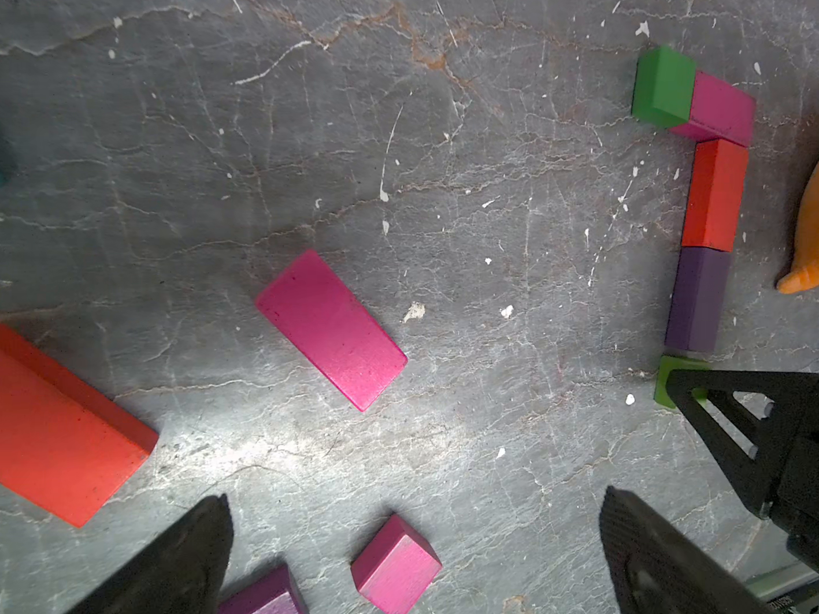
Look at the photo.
From end to end, how long is one of the loose building blocks? about 6.0 cm
For a two-finger grasp, how wide is one of the loose building blocks? about 2.8 cm
I'd like the distance from the camera to the loose building blocks. about 15.1 cm
